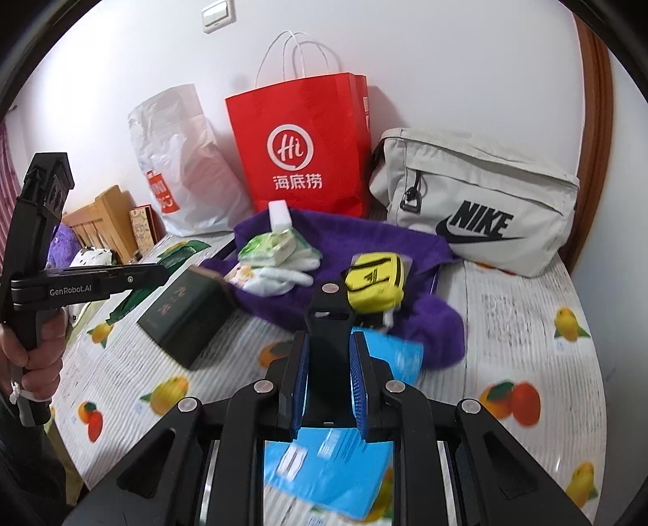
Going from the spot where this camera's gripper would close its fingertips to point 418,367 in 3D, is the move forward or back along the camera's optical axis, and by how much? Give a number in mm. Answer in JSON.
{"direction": "forward", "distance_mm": 57}

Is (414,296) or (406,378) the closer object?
(406,378)

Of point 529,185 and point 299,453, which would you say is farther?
point 529,185

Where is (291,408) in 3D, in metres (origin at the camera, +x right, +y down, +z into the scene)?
(-0.012, 0.042, 0.070)

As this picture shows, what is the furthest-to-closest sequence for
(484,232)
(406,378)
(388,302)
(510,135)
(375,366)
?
(510,135), (484,232), (388,302), (406,378), (375,366)

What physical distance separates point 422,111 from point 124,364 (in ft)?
2.183

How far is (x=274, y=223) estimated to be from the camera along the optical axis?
380 mm

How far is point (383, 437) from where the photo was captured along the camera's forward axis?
6.5cm

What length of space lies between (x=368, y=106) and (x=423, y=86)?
115 millimetres

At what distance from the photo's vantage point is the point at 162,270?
180 mm

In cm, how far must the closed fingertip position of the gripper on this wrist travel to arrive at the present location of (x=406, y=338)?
13.8

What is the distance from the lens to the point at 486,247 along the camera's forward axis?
12.38 inches

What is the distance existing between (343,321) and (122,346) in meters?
0.395

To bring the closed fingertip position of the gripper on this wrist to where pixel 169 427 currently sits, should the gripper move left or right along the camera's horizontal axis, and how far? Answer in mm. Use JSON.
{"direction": "left", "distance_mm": 47}

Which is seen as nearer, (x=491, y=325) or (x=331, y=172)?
(x=491, y=325)

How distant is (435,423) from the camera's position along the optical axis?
0.062m

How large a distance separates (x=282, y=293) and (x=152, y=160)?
0.375 meters

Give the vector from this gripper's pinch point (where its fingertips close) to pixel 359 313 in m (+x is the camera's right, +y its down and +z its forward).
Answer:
(0.033, 0.005, 0.141)

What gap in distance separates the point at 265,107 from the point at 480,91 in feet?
1.281

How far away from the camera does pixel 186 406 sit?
61mm

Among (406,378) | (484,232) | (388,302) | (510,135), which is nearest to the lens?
(406,378)

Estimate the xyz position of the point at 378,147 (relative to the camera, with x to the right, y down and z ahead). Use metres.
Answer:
(0.086, -0.224, 0.391)

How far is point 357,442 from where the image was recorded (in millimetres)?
143

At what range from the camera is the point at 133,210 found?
0.737 meters

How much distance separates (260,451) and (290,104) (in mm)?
420

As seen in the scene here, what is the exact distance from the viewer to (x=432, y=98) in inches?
13.65

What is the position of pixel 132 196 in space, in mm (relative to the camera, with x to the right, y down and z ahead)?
(-794, -321, 735)
